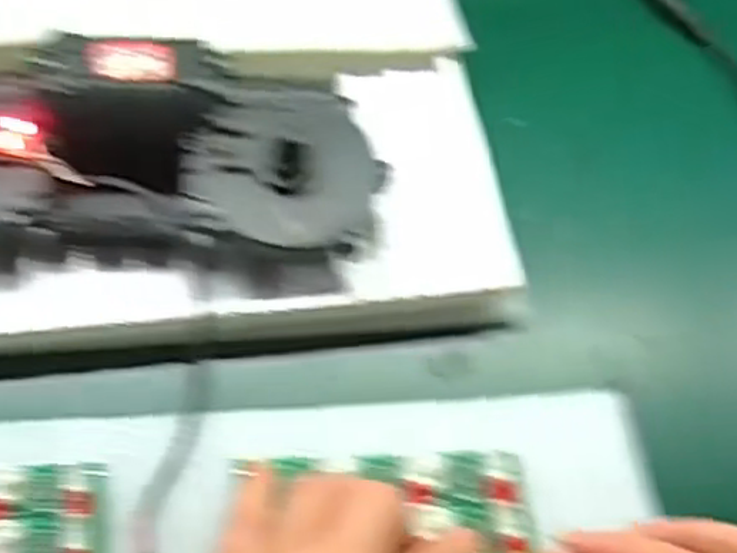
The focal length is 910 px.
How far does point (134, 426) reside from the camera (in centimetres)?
34.5

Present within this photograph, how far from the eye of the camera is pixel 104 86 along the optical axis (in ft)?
1.23

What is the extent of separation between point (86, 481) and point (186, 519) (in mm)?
41

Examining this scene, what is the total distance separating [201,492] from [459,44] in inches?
9.93

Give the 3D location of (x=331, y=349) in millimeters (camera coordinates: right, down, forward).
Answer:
(-17, 31, 386)

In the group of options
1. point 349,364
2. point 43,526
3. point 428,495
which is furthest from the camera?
point 349,364

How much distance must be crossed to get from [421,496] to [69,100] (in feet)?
0.71

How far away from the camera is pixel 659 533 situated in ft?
1.07

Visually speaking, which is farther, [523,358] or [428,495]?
[523,358]

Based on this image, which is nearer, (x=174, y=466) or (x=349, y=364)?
(x=174, y=466)

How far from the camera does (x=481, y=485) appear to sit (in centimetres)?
35.5

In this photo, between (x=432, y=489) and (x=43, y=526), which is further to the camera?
(x=432, y=489)

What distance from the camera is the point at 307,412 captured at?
368 millimetres

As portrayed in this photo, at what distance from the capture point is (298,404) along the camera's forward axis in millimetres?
370

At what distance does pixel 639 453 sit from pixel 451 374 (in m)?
0.08

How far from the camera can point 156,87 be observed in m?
0.38

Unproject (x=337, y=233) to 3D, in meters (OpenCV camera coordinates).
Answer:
(-0.014, -0.018, 0.374)

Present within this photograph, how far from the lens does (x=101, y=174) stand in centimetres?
37.1

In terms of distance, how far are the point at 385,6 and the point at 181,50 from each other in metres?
0.12

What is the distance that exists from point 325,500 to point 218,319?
0.318ft

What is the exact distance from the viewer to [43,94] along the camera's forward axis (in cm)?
37.3

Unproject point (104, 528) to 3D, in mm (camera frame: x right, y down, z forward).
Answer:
(-97, 93, 320)

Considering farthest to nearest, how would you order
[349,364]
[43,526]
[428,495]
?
1. [349,364]
2. [428,495]
3. [43,526]
